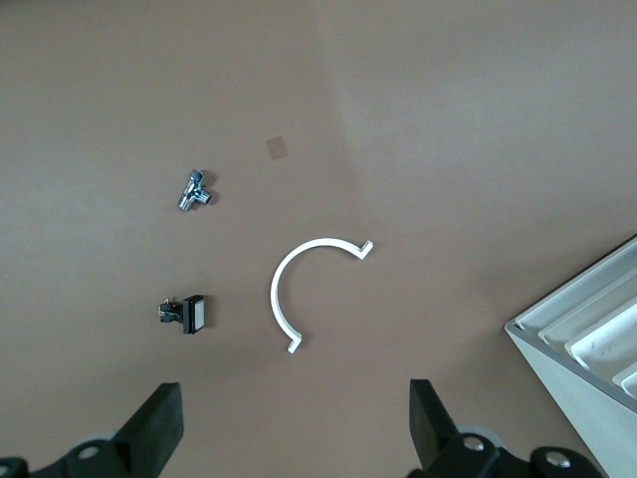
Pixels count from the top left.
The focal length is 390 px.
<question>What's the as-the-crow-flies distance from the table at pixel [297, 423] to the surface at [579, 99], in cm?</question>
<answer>63.5</answer>
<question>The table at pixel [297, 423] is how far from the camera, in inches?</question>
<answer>23.2</answer>
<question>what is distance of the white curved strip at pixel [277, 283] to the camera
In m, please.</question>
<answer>0.555</answer>
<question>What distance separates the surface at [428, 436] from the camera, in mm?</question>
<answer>120</answer>
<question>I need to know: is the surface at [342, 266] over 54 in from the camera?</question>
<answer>No</answer>
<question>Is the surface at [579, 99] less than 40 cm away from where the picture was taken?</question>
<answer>No</answer>
